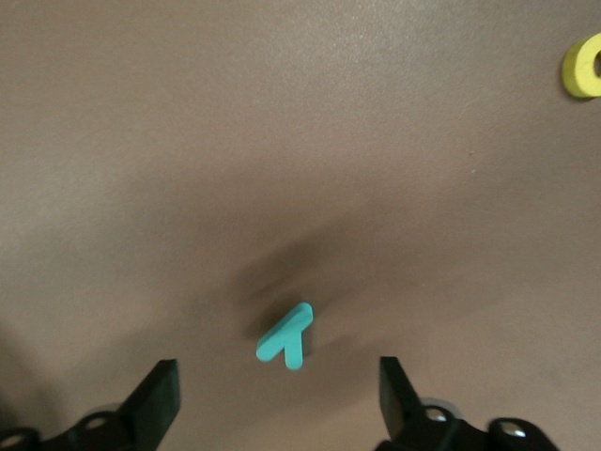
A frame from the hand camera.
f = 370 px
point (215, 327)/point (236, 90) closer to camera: point (236, 90)
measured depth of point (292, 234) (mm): 170
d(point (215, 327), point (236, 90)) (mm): 112
